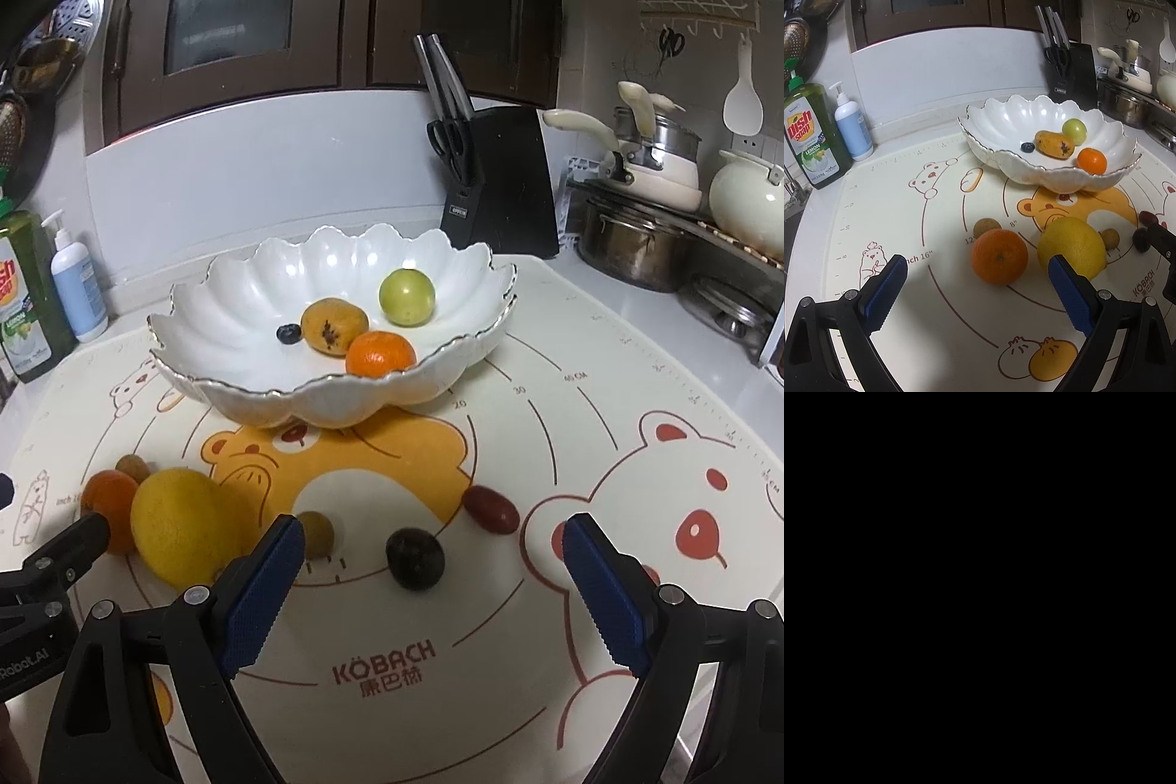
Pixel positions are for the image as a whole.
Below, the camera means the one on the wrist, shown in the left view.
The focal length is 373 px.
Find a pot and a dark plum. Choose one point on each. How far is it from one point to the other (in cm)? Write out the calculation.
Pot: pixel (633, 247), depth ≈ 44.2 cm
Dark plum: pixel (414, 556), depth ≈ 15.1 cm
Difference in the image plane ≈ 42.4 cm
Depth difference = 44.2 - 15.1 = 29.1 cm
Distance = √(difference in the image plane² + depth difference²) = √(42.4² + 29.1²) = 51.4 cm
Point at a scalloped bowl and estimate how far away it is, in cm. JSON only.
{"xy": [235, 337], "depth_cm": 29.4}
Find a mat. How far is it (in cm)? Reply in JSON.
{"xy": [548, 664], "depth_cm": 13.1}
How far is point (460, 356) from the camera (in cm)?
18.9
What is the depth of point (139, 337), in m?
0.329
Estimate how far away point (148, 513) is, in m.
0.120
